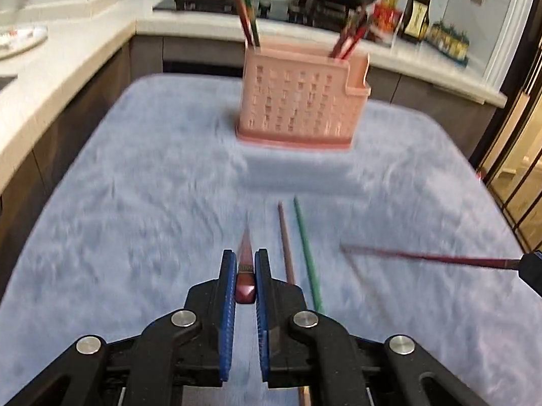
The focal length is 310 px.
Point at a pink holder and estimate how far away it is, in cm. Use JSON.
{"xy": [302, 104], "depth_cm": 41.7}
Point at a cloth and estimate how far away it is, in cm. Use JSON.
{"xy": [142, 203], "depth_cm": 34.6}
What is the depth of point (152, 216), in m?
0.333
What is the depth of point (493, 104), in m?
0.883
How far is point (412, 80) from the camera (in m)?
0.852
